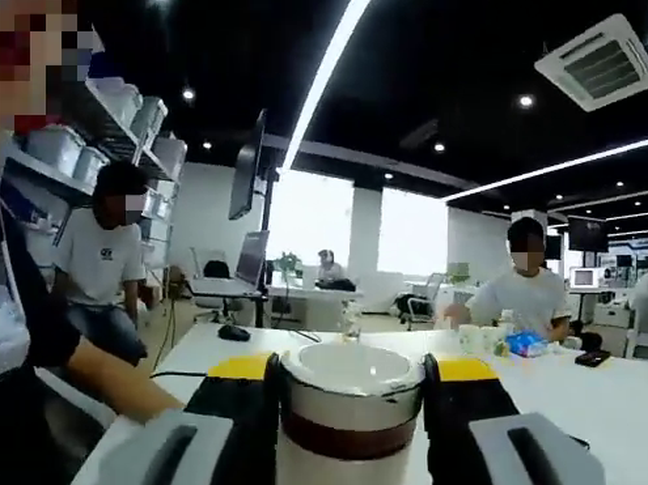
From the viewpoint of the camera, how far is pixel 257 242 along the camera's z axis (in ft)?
3.651

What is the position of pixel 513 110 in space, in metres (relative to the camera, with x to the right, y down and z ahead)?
(2.115, -1.487, 2.304)

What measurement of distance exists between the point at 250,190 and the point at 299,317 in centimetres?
226.1

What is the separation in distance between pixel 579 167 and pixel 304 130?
4.191m

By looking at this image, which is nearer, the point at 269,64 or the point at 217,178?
the point at 269,64

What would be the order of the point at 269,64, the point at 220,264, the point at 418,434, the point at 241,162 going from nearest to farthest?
the point at 418,434, the point at 241,162, the point at 269,64, the point at 220,264

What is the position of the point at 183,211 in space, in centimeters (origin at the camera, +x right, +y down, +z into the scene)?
(-246.8, -52.2, 438.6)

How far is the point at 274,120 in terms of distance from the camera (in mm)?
3498

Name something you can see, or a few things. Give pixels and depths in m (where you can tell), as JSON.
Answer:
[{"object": "mouse", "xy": [233, 331], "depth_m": 0.761}, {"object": "cup lid", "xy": [350, 373]}]

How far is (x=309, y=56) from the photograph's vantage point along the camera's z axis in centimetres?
223.2

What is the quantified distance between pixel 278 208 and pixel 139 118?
2.958m

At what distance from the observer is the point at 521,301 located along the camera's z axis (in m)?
0.941

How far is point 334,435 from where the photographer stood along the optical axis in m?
0.084

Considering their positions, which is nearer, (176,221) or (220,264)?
(220,264)

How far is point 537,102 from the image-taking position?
2.011 m

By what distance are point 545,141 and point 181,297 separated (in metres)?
5.923

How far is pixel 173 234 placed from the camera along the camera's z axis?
429.8 centimetres

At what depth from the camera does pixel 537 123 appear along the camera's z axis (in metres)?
2.342
